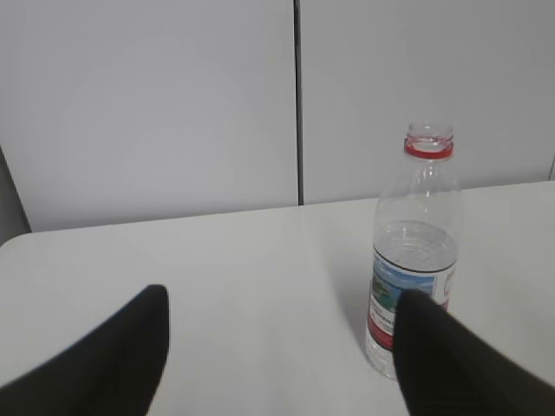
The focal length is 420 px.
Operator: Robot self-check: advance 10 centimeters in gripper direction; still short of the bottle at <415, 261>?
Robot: Yes.
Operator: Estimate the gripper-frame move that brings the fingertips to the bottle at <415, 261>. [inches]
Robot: Right 4 inches, down 3 inches and forward 6 inches.
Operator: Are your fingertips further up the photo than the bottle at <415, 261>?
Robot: No.
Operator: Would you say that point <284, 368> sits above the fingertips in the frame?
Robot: No.
